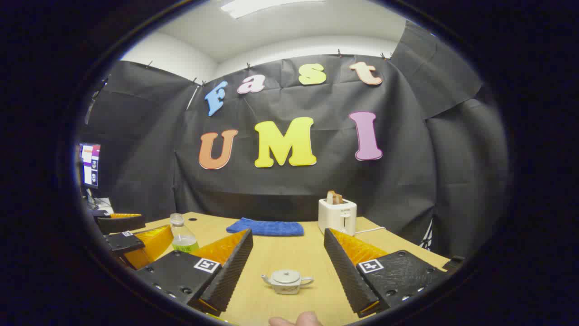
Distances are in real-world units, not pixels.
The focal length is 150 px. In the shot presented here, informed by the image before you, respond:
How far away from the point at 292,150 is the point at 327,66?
81.2 cm

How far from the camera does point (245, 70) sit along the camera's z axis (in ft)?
3.210

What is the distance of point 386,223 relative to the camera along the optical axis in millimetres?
632

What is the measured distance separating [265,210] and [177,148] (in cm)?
94.1

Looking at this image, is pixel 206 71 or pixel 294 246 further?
pixel 206 71

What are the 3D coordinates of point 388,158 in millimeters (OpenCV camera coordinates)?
(535, -53, 657)

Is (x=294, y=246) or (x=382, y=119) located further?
(x=382, y=119)

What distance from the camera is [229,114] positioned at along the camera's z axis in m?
0.922

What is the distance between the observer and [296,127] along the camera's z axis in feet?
2.655

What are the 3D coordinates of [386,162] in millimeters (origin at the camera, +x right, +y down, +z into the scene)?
(523, -25, 660)

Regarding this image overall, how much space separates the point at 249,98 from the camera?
2.966ft

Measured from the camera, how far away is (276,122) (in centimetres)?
84.0

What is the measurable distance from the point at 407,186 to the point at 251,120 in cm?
105.7

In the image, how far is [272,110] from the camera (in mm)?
852

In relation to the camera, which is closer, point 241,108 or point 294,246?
point 294,246

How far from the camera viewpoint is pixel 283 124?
83.0 centimetres

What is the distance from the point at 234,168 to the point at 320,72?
0.976m

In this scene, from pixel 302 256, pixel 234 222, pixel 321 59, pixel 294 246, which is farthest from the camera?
pixel 321 59

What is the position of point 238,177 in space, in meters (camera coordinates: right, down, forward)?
(-0.319, 0.075, 0.826)

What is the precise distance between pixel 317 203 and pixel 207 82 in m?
1.596

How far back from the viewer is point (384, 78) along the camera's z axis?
662 mm

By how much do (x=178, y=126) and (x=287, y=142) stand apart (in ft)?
3.301

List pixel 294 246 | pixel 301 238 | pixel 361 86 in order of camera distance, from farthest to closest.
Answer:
pixel 361 86 → pixel 301 238 → pixel 294 246
